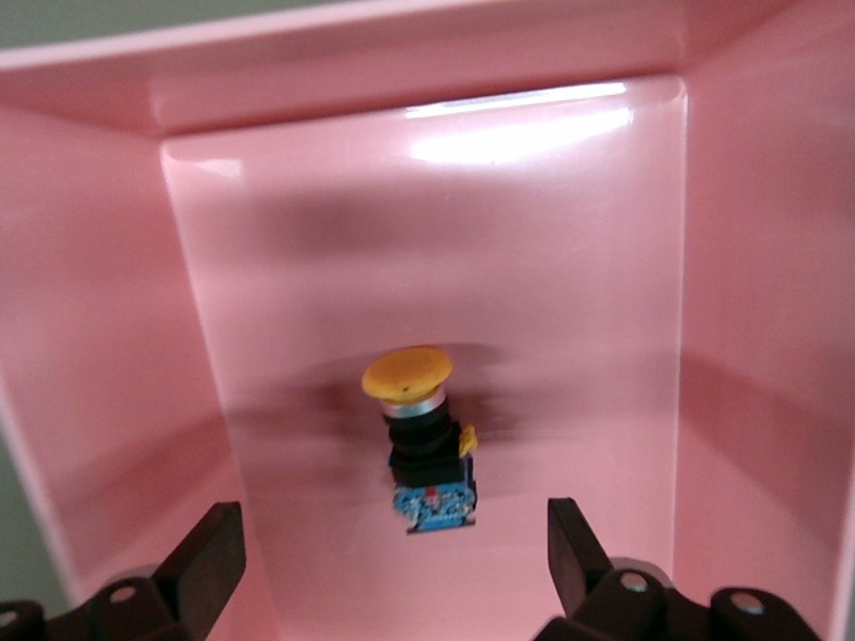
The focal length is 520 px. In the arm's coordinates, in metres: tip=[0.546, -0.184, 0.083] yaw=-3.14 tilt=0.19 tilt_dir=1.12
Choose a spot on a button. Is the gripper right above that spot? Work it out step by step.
Button: at (421, 440)
Spot straight below the gripper: (416, 419)
Gap right in the picture ≈ 0.002 m
Gap up in the picture ≈ -0.010 m
Picture right, in the arm's axes = (cos(yaw), sin(yaw)) = (cos(-3.14), sin(-3.14)) = (-1.000, -0.002)
Picture up, in the arm's axes = (-sin(yaw), cos(yaw)) = (0.002, -1.000)
Move = gap right × picture right + gap up × picture up = 0.002 × (-1.000, -0.002) + (-0.010) × (0.002, -1.000) = (-0.002, 0.010) m
New position = tip + move = (0.546, -0.184) + (-0.002, 0.010) = (0.544, -0.174) m
Length of the move = √((-0.002)² + 0.010²) = 0.010 m
Lined up (within 0.02 m)? 0.010 < 0.02, so yes
